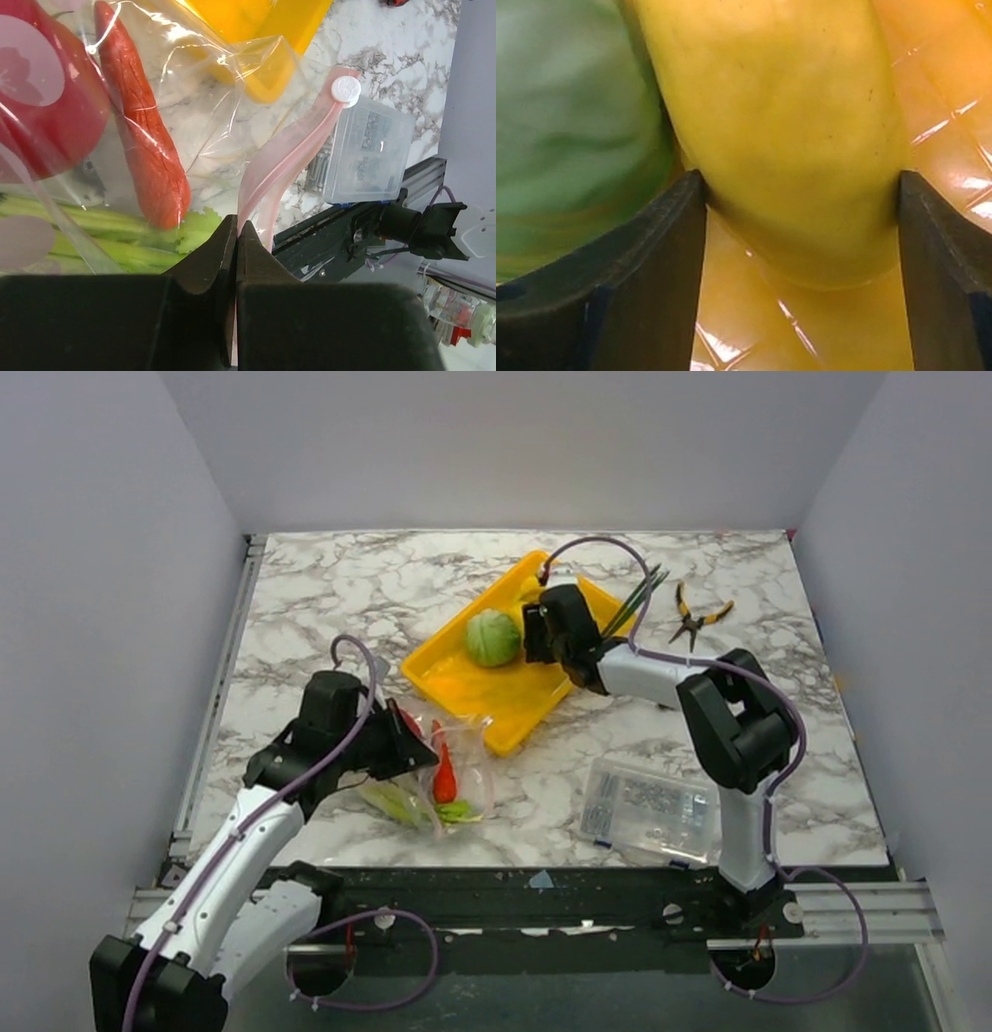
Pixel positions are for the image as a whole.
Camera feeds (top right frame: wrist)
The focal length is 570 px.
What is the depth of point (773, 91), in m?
0.122
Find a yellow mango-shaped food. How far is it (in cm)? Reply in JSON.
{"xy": [760, 52], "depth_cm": 11.8}
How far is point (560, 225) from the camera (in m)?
0.128
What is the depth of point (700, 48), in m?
0.118
